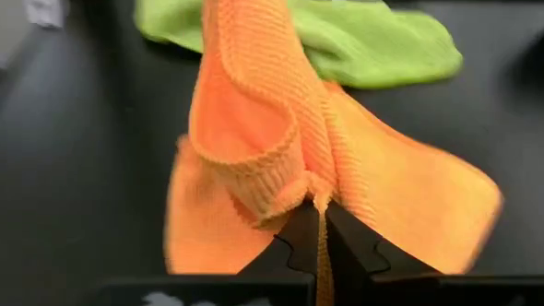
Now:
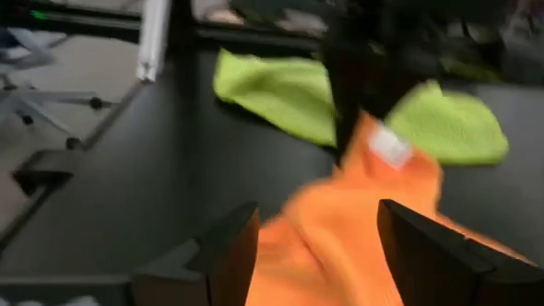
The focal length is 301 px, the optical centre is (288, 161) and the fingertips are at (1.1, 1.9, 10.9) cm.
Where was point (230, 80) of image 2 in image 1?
[159, 15]
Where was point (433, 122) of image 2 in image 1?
[386, 40]
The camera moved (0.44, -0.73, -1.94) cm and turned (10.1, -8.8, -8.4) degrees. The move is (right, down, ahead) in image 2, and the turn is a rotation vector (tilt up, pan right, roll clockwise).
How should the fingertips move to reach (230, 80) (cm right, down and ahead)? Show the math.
In image 1: (159, 15)
Lens distortion: small, but there's too little parallax to triangulate reliably
Depth by eye ≈ 32.2 cm
Right of the camera = (x - centre x) * depth / focal length = (230 - 288) * 32.2 / 301 = -6.2 cm
Down from the camera = (y - centre y) * depth / focal length = (80 - 161) * 32.2 / 301 = -8.7 cm
From the fingertips = (right, down, depth) - fingertips = (-6.2, -8.7, 32.2) - (1.1, 1.9, 10.9) = (-7.3, -10.6, 21.3) cm
Between the fingers? no
